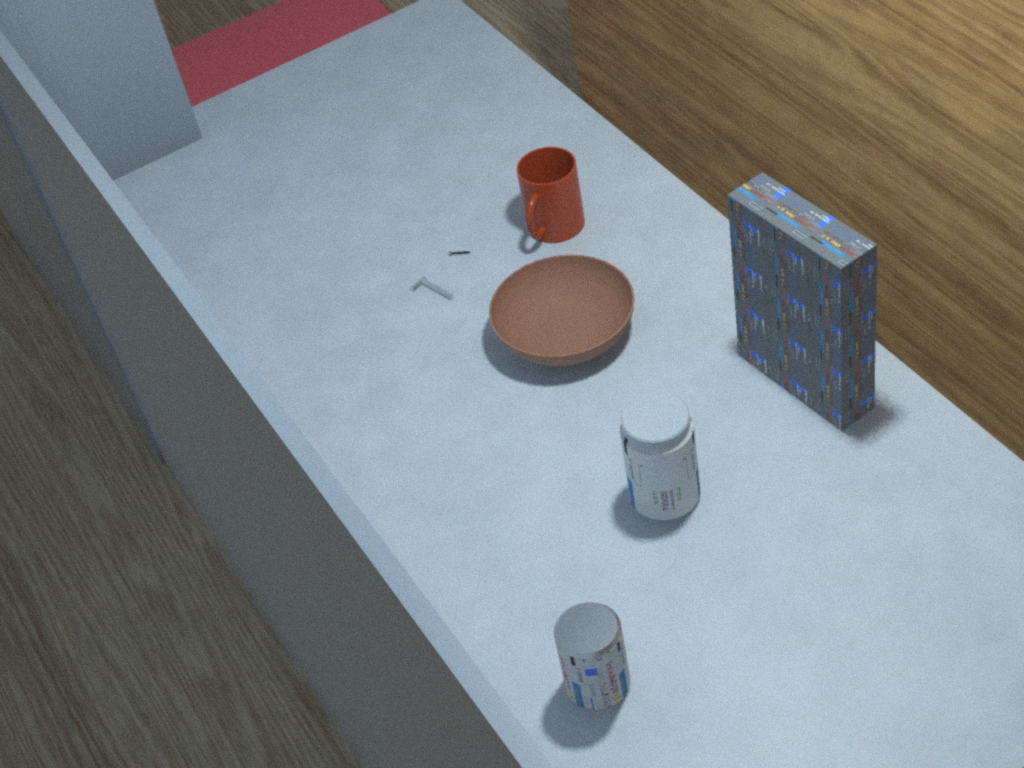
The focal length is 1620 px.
[request] checking depth order, the jar at pixel (660, 455) or the bowl at pixel (562, 309) nearer the camera? Answer in a sentence.
[reply] The jar is in front.
[request] What's the depth of the can at pixel (592, 655) in this frame? Answer in a sentence.
[reply] It's roughly 1.73 meters from the lens.
[request] The hex key at pixel (432, 286) and the point at (860, 317): which is further from the camera? Tell me briefly.
[reply] Probably the hex key at pixel (432, 286).
